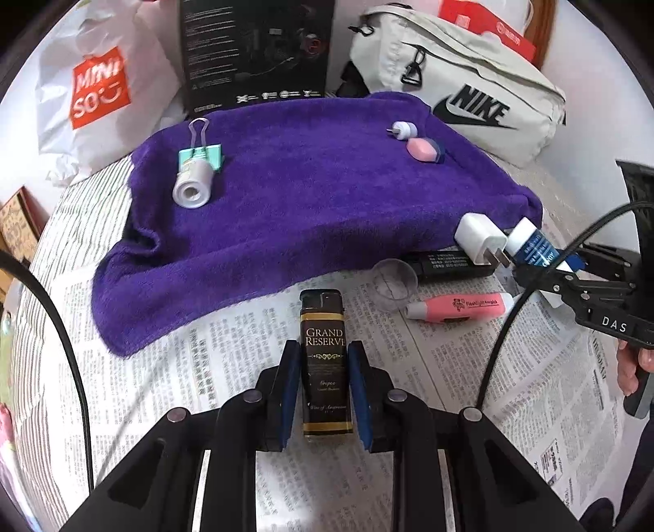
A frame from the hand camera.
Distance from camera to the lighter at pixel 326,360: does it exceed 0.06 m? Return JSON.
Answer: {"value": true}
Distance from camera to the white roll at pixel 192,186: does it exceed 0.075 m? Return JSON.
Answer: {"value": true}
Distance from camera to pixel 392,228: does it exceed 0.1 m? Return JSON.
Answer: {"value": true}
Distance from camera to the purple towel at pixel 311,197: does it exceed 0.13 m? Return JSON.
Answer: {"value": true}
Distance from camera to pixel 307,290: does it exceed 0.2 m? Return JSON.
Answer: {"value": false}
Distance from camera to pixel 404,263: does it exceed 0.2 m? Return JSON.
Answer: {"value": false}
